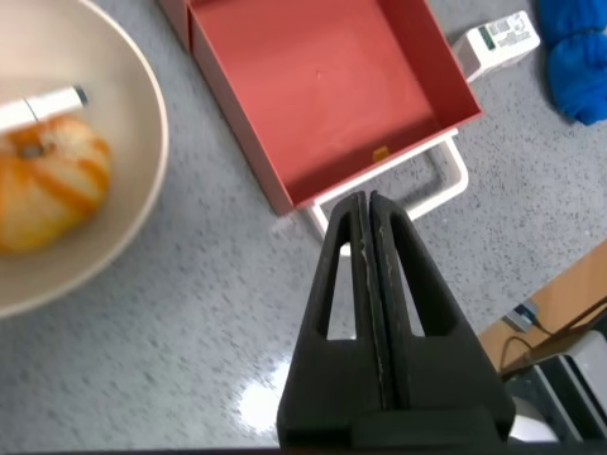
From where this photo was taken, how far away is pixel (x=129, y=86) in inches? Use a full sentence.
=> The camera sees pixel (x=129, y=86) at a depth of 10.8 inches.
What distance is pixel (x=22, y=364) from the camera at in inches? Use a full sentence.
=> Seen from the camera, pixel (x=22, y=364) lies at a depth of 11.6 inches.
I'm wondering how far pixel (x=98, y=215) is from pixel (x=129, y=86). Give it in inches. Use a full sentence.
=> The distance separating pixel (x=129, y=86) and pixel (x=98, y=215) is roughly 3.6 inches.
From where this photo was taken, how far away is pixel (x=562, y=297) in inches? Use a full sentence.
=> From the viewpoint of this photo, pixel (x=562, y=297) is 53.3 inches away.
